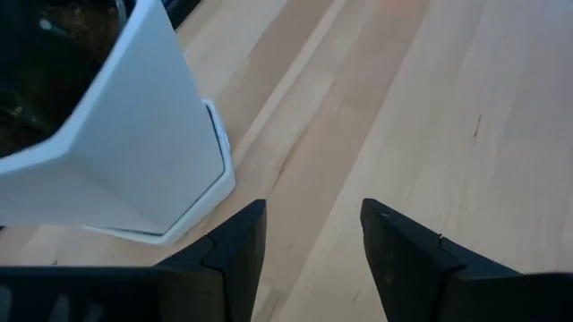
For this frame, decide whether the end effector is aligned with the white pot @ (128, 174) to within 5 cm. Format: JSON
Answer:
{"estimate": false}
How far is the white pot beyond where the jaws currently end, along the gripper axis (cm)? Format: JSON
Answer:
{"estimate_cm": 2}
